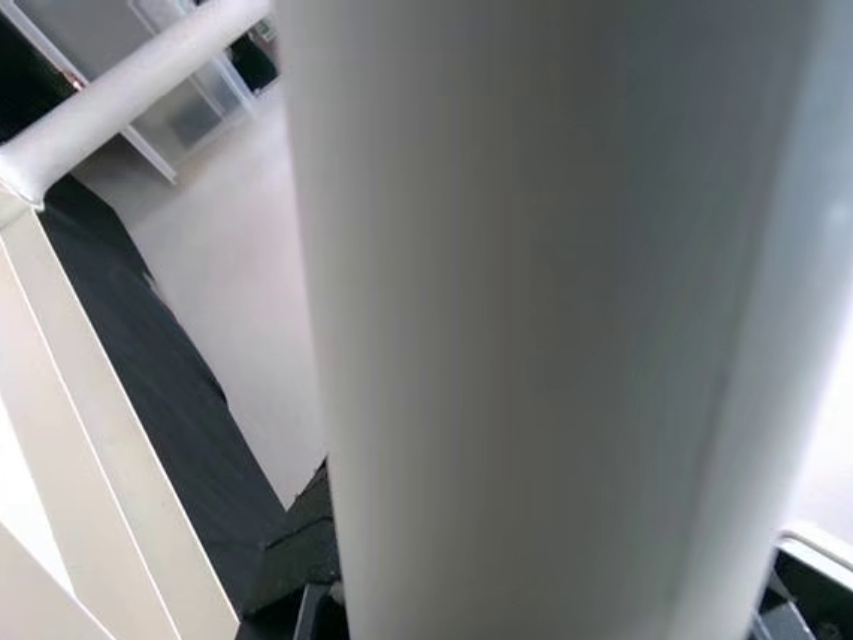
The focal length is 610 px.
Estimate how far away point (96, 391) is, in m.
0.356
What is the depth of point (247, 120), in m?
0.802
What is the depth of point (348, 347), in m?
0.049
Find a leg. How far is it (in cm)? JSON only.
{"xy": [554, 344], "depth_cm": 4.3}
